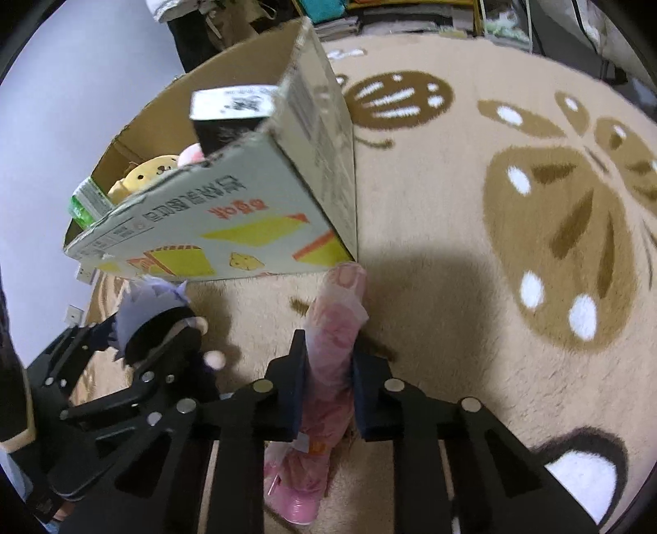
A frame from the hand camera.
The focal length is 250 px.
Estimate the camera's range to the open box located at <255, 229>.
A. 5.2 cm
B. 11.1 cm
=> B
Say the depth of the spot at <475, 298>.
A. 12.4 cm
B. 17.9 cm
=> A
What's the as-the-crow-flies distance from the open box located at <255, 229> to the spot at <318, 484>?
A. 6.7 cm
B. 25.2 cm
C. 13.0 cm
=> C
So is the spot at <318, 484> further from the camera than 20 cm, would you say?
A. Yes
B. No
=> B
